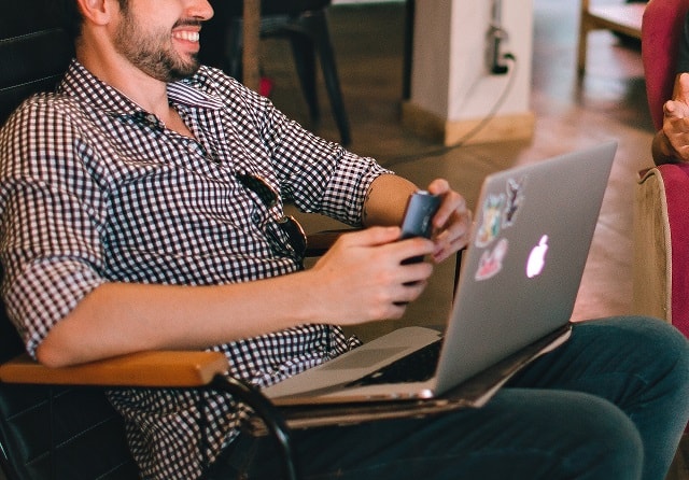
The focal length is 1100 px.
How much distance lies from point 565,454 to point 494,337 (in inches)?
6.5

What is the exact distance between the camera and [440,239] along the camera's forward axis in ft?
5.26

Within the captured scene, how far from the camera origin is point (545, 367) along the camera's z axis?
160cm

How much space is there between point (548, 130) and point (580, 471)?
11.8 ft

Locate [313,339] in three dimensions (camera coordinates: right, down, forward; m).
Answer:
(-0.04, 0.15, 1.61)

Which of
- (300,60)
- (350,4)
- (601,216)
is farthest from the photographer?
(350,4)

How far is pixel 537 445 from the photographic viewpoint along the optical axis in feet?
4.34

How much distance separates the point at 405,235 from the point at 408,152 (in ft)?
10.2

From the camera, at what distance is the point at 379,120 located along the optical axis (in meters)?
4.96

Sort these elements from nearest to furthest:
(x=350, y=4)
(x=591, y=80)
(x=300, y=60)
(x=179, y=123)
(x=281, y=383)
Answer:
(x=281, y=383) < (x=179, y=123) < (x=300, y=60) < (x=591, y=80) < (x=350, y=4)

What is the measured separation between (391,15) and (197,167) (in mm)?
6145

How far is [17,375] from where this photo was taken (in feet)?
4.46

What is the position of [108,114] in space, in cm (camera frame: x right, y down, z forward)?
(-34, -18, 157)

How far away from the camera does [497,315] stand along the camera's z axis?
135cm

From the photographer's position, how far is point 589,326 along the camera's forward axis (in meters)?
1.63

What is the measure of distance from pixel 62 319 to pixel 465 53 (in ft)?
11.2

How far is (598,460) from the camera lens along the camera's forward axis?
1307 mm

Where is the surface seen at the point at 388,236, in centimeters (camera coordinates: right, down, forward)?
(5, 0, 138)

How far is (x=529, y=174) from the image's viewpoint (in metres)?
1.25

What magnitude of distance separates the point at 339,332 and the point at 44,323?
0.54 metres

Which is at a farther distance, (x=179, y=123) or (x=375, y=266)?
(x=179, y=123)

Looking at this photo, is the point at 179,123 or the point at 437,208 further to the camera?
the point at 179,123
